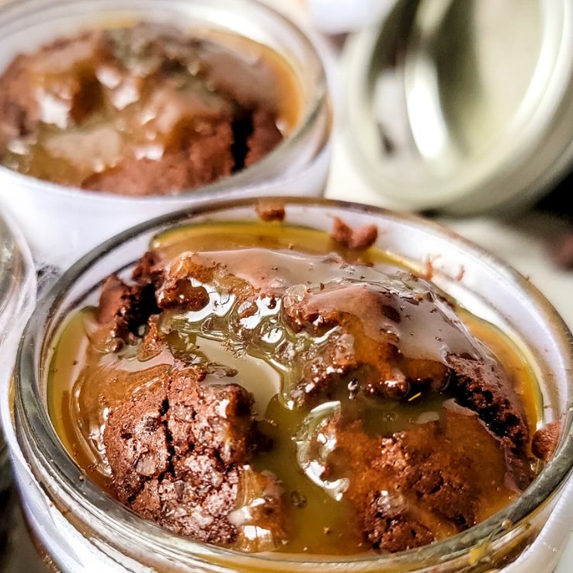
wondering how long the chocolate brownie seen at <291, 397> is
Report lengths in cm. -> 6.3 cm
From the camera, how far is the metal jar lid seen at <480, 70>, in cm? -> 35.9 cm
